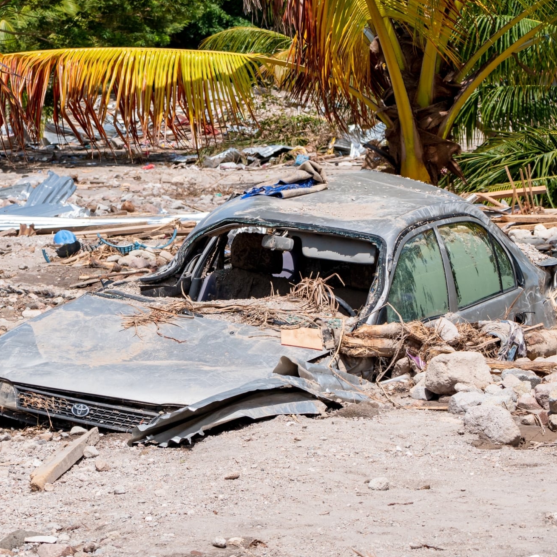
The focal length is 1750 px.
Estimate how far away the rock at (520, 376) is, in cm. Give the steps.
Endpoints: (502, 371), (540, 381)
True size ≈ 25.3 cm
Apparent size = √((540 − 502)² + (381 − 371)²) = 39 px
Depth = focal length × true size ÷ apparent size = 1750 × 25.3 ÷ 39 = 1135.3 cm
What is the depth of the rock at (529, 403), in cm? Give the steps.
Endpoints: (516, 401), (543, 408)
True size ≈ 15.7 cm
Apparent size = √((543 − 516)² + (408 − 401)²) = 28 px
Depth = focal length × true size ÷ apparent size = 1750 × 15.7 ÷ 28 = 981.2 cm
